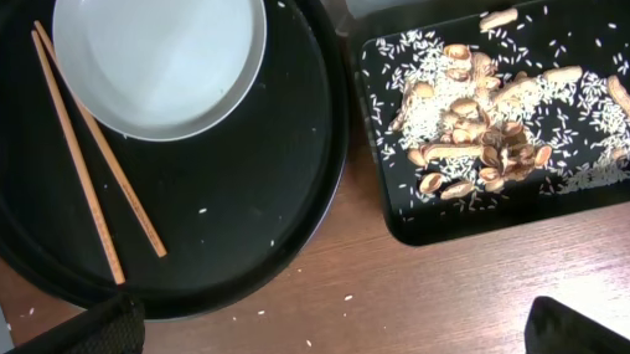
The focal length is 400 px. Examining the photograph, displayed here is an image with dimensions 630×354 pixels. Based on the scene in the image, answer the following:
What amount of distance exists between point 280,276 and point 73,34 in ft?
0.934

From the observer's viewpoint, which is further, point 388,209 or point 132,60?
point 132,60

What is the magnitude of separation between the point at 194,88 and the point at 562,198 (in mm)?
337

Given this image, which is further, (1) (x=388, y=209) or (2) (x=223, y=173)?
(2) (x=223, y=173)

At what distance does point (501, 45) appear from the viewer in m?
0.336

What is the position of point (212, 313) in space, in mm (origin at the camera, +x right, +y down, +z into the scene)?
(-94, 126, 379)

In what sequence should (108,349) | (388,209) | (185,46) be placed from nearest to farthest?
1. (108,349)
2. (388,209)
3. (185,46)

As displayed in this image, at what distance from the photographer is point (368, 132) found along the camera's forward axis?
0.337m

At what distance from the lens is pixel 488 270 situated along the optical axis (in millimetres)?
351

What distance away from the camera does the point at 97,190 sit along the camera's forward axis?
378 mm

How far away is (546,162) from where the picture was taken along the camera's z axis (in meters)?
0.337

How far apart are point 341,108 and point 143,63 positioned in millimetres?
185

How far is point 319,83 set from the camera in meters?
0.352

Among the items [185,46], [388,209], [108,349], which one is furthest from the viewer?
[185,46]

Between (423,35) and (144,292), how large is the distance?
342 mm

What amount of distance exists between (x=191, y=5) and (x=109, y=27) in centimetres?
7.8

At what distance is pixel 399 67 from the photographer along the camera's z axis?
0.346 metres

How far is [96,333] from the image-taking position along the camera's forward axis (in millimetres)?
80

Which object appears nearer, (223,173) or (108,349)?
(108,349)

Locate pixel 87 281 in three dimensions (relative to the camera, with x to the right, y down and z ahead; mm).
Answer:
(-211, 97, 384)

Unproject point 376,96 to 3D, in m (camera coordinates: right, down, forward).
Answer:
(0.054, -0.071, 0.349)

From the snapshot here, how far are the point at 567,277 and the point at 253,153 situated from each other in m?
0.298

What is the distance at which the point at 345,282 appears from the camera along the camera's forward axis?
0.365 m
